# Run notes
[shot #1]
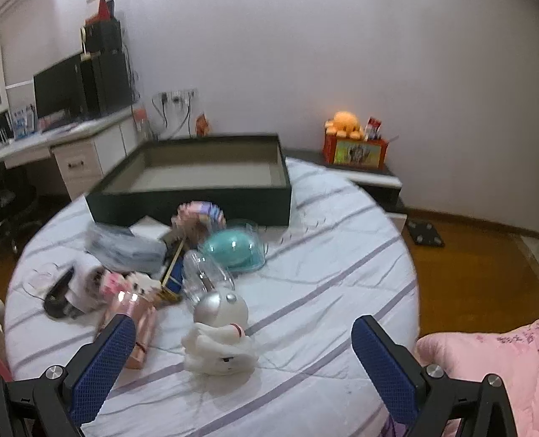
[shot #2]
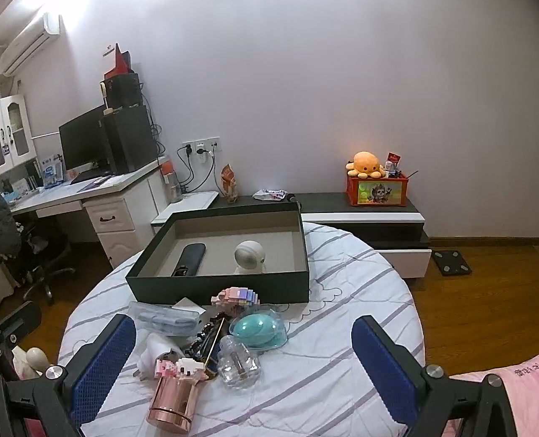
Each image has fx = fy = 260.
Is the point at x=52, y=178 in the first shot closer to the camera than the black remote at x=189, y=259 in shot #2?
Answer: No.
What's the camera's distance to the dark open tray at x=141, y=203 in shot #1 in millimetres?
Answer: 302
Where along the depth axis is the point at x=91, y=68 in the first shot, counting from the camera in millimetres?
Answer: 924
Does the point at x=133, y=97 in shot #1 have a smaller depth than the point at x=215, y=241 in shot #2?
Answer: No.
